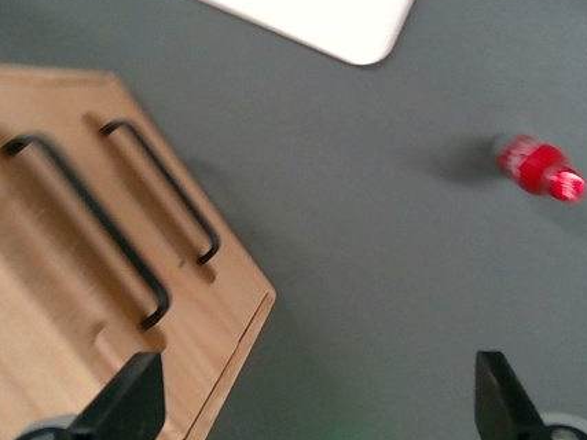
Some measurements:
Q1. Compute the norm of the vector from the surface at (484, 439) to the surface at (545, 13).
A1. 57.4cm

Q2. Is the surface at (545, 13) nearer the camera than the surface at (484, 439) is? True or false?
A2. False

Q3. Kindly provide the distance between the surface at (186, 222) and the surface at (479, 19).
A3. 39.9cm

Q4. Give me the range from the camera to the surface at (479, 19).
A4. 57.5cm

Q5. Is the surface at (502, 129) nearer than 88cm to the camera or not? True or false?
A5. True

